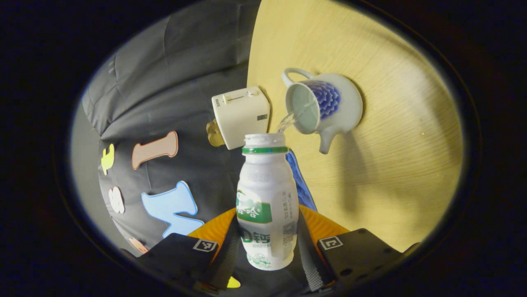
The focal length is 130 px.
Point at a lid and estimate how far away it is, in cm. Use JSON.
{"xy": [264, 142], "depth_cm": 9.8}
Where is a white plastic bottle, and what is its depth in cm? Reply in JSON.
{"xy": [266, 194], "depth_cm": 9.1}
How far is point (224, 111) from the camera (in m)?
0.349
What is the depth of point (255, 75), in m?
0.402
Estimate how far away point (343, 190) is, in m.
0.224
